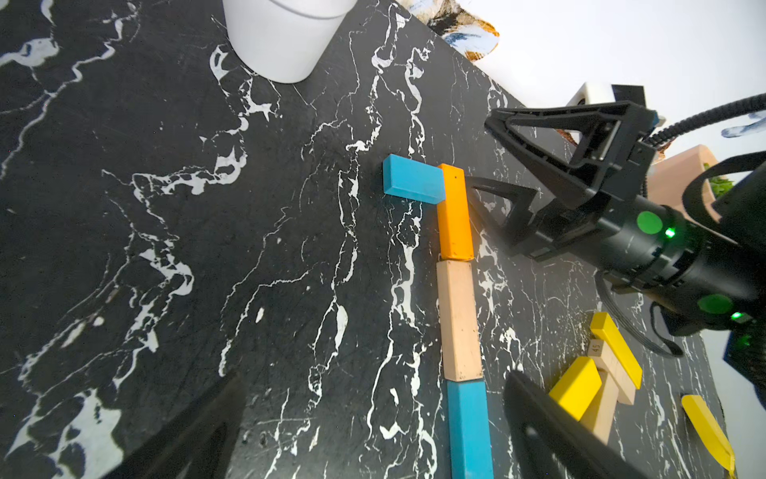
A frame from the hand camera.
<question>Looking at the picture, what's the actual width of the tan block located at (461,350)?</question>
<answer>0.032 m</answer>
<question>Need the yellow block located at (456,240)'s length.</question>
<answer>0.088 m</answer>
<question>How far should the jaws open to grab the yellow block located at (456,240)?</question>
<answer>0.031 m</answer>
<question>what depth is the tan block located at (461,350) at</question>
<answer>0.216 m</answer>
